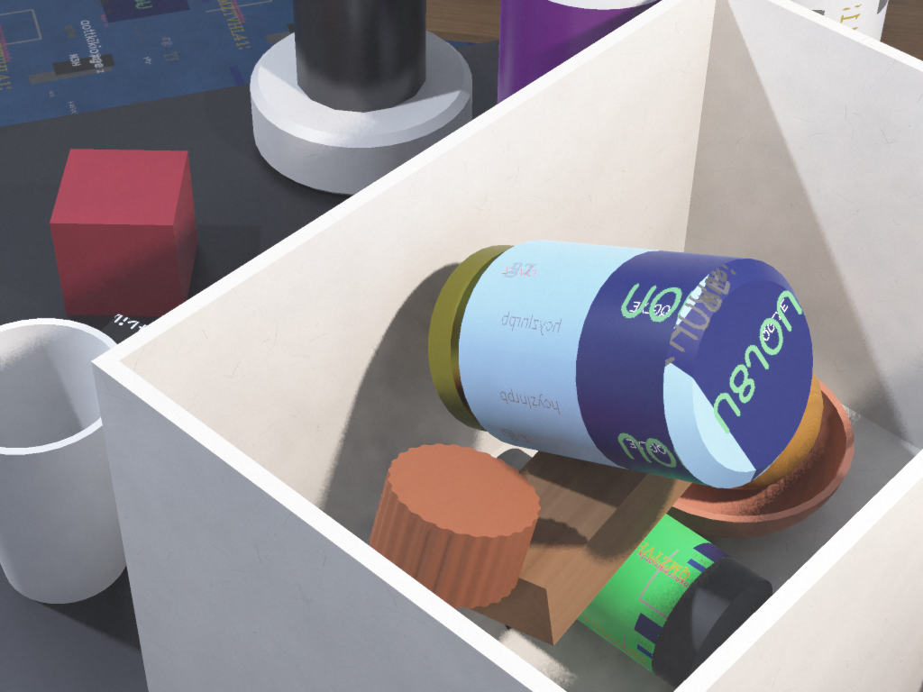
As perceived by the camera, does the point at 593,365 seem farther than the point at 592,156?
No

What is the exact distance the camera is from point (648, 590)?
61.8 cm

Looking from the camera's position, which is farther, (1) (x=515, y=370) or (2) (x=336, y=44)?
(2) (x=336, y=44)

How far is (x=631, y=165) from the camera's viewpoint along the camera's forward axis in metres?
0.700

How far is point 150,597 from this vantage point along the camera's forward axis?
1.922ft

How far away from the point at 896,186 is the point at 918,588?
0.181 meters

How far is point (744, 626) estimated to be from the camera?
45.6cm

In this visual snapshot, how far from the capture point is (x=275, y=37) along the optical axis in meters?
2.317

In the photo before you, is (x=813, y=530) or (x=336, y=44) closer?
(x=813, y=530)

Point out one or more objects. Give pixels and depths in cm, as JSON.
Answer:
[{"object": "cup", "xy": [59, 478], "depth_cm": 61.8}, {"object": "block", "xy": [124, 232], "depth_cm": 75.8}]

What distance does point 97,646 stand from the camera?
660mm

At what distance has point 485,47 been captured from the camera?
947 mm

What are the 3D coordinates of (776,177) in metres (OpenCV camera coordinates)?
(0.124, -0.066, 0.713)

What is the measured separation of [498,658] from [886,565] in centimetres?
12.8

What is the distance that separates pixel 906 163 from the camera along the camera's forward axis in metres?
0.663

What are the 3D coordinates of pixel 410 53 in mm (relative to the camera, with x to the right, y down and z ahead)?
(-24, -135, 836)

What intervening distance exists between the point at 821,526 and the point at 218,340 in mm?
270

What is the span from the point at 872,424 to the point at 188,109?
37.6 centimetres
